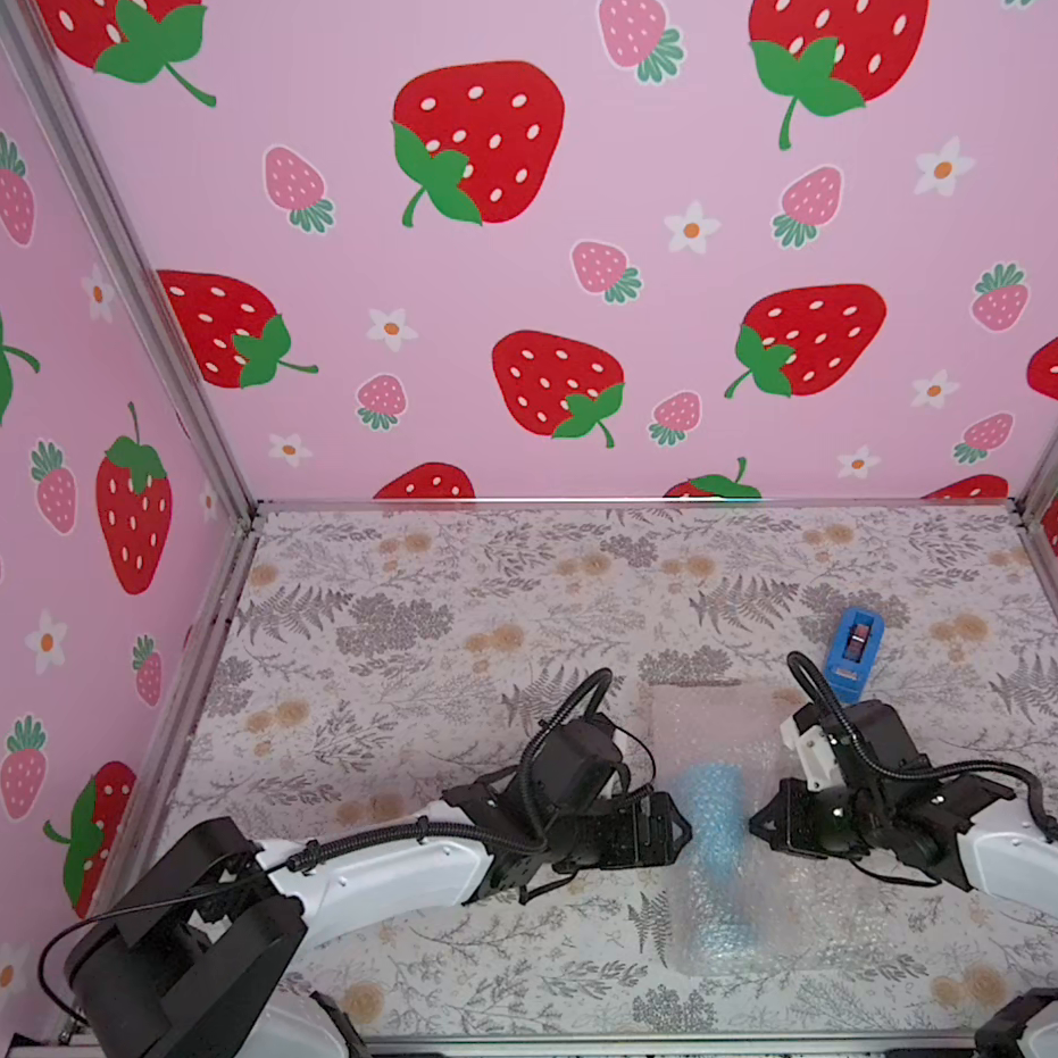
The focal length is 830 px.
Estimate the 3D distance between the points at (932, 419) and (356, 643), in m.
0.85
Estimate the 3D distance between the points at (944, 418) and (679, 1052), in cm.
87.3
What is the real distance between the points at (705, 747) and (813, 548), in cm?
42.4
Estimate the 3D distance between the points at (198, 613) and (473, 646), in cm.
40.6
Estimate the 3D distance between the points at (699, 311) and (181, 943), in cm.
86.5
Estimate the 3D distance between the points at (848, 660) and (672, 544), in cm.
30.2
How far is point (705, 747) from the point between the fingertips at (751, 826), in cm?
9.4
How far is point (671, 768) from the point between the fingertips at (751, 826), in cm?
10.2
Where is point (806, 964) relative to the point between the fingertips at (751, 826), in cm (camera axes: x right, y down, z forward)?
4.7, 12.6, -4.1
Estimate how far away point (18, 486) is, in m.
0.82
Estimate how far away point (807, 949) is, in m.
0.84
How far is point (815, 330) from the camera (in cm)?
106.1
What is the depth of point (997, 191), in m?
0.93
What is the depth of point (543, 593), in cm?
114.1
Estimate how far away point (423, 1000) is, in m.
0.81
